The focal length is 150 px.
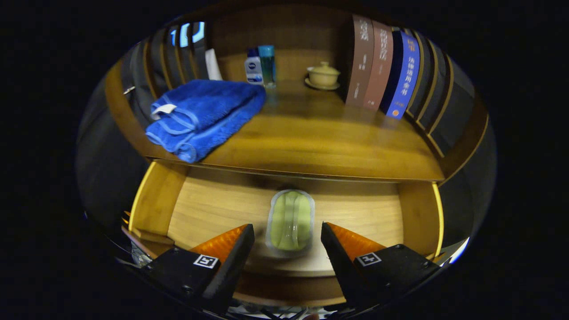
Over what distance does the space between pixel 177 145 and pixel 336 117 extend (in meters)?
0.248

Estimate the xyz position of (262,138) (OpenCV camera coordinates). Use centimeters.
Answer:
(-3.4, -4.1, 18.9)

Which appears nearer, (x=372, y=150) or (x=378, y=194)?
(x=372, y=150)

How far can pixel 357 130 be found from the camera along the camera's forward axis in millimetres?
200

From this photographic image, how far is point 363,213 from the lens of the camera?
8.81 inches

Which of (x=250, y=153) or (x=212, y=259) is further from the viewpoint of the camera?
(x=250, y=153)

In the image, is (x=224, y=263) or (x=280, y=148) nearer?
(x=224, y=263)

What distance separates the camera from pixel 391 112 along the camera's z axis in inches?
8.82

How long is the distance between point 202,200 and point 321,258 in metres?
0.246

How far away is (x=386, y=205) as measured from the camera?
8.96 inches

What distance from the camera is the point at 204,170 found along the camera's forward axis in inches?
11.12

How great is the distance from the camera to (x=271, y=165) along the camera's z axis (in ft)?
0.529

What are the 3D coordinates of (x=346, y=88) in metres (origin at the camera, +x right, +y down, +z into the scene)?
(0.124, -0.190, 0.253)

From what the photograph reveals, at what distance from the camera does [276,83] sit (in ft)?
1.097

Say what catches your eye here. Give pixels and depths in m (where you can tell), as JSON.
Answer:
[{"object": "clear wrapper", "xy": [290, 221]}, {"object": "wooden drawer", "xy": [213, 209], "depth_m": 0.233}, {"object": "saucer", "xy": [322, 87], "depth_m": 0.281}, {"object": "countertop", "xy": [320, 142], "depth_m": 0.183}, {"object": "folded blue towel", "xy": [204, 116], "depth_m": 0.147}]

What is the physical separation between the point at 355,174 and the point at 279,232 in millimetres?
151

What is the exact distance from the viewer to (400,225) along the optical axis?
19.8cm

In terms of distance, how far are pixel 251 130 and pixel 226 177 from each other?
0.131 metres
